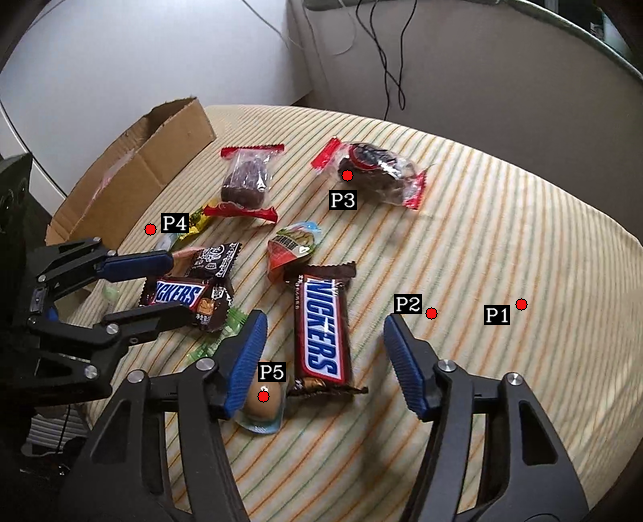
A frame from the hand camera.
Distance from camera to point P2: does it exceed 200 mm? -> nope
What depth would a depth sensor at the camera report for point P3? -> Maybe 160 mm.
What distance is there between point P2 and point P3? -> Estimated: 101 mm.
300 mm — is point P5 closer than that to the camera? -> yep
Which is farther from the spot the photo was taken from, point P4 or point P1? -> Point P4 is further.
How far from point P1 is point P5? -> Close to 152 mm.
